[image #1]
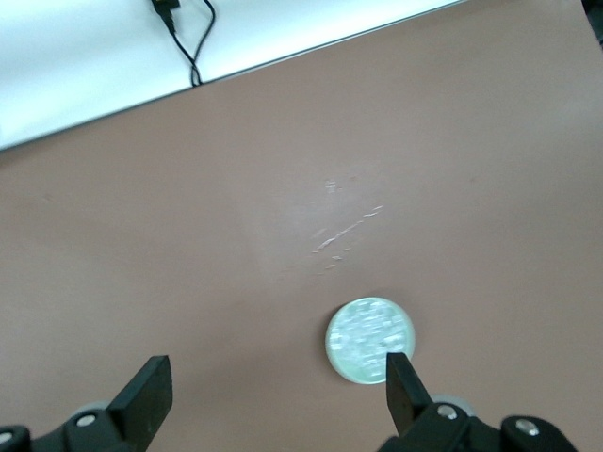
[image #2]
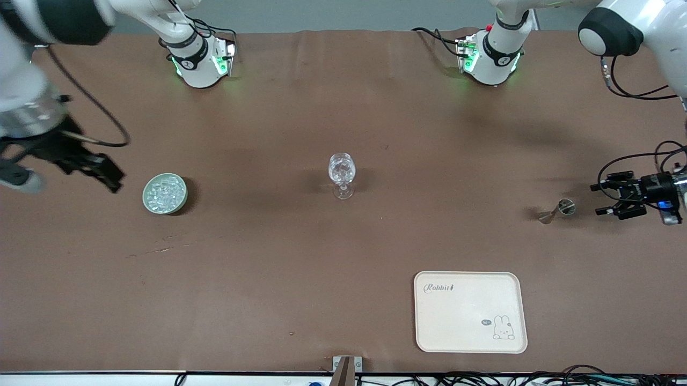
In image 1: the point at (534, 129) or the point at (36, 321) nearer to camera point at (36, 321)
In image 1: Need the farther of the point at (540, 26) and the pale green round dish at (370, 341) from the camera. point at (540, 26)
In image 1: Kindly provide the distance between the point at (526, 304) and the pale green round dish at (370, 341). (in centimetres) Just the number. 30.3
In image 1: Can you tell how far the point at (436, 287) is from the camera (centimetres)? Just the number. 64.3
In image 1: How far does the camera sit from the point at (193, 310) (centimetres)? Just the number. 60.8
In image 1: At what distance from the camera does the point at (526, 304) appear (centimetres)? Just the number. 65.4
